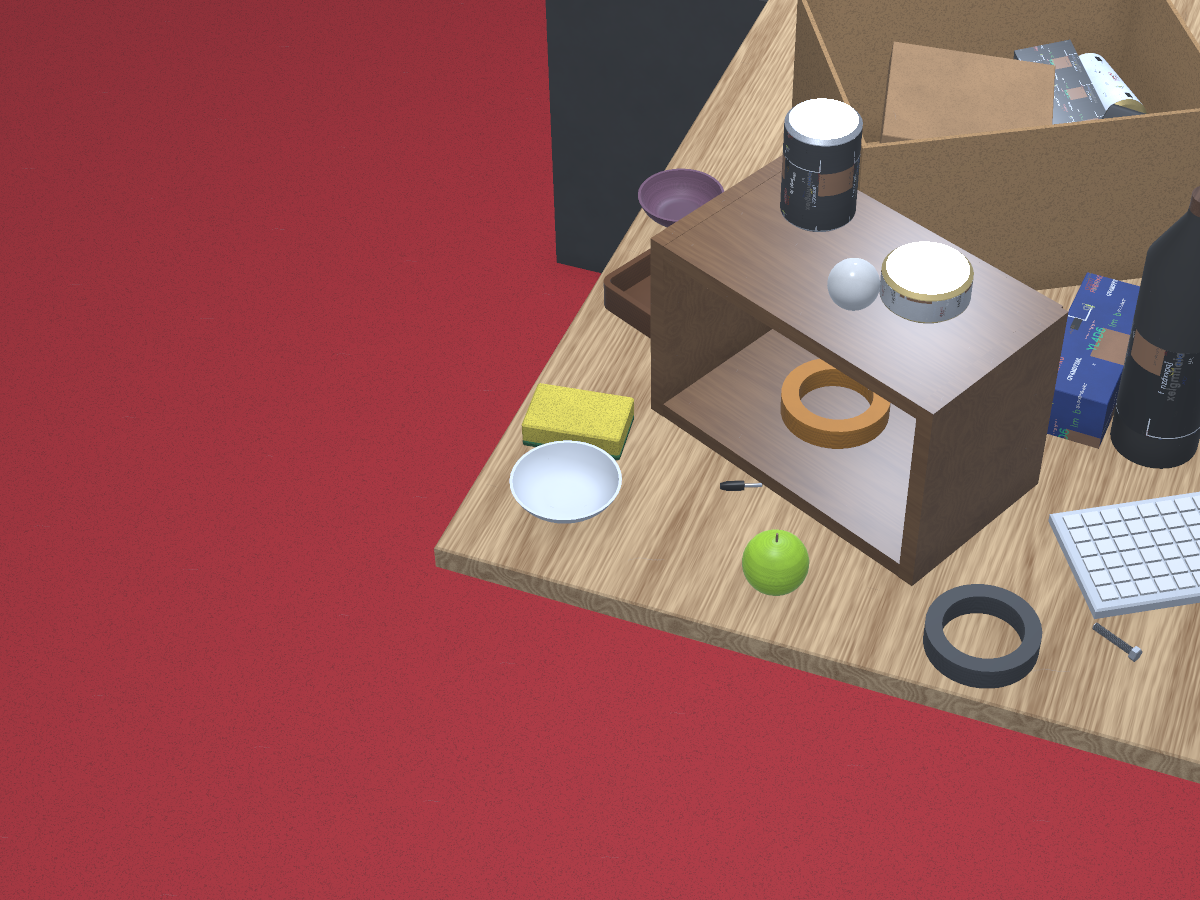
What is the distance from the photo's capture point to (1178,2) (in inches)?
108.40

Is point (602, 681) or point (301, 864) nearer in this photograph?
point (301, 864)

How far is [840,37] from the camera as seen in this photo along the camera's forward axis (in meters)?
2.43

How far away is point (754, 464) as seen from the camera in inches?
84.14

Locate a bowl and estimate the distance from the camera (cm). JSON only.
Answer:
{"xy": [565, 481], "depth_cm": 214.4}

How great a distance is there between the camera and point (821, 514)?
209.2 centimetres

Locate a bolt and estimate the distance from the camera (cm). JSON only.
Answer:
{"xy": [1118, 642], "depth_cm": 197.3}

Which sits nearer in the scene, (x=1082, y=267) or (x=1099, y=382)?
(x=1099, y=382)

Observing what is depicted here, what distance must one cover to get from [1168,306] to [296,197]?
2272 millimetres

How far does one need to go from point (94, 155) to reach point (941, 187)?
2290mm

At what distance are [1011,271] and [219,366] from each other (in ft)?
5.61

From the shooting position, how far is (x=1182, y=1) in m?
2.75

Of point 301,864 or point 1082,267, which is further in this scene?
point 301,864

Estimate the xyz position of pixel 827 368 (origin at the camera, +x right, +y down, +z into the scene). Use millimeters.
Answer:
(235, -84, 2202)

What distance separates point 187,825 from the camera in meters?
2.95

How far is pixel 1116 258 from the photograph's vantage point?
2334mm

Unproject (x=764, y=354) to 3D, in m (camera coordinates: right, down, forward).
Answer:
(0.174, -0.101, 2.255)

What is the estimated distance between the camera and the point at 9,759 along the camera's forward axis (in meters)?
3.04

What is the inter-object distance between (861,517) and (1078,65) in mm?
650
